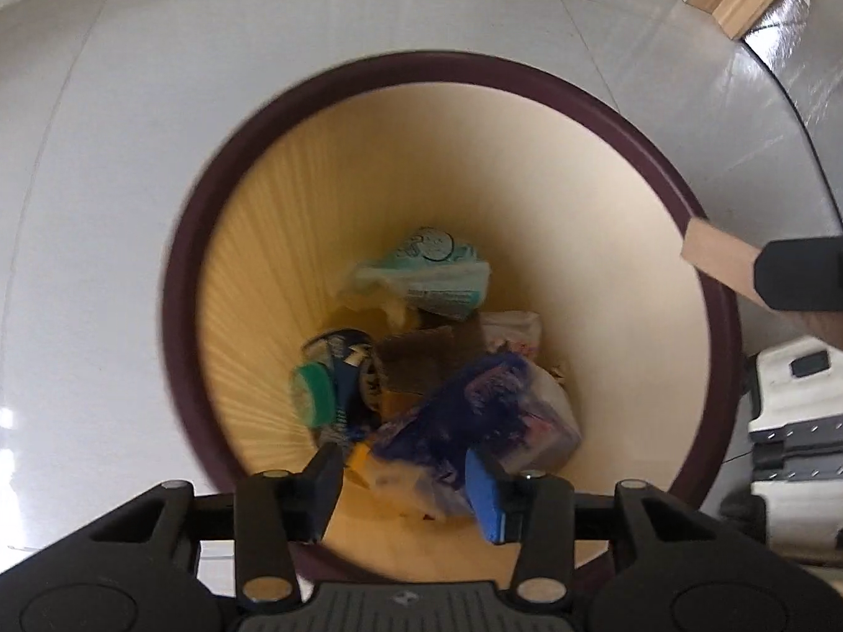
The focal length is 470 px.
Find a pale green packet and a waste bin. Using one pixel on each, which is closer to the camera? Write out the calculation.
Pale green packet: at (437, 273), depth ≈ 31.2 cm
Waste bin: at (496, 153), depth ≈ 25.0 cm
Depths: 25.0 < 31.2
Closer: waste bin
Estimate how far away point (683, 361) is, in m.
0.211
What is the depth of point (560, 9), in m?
0.590
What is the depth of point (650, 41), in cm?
61.0
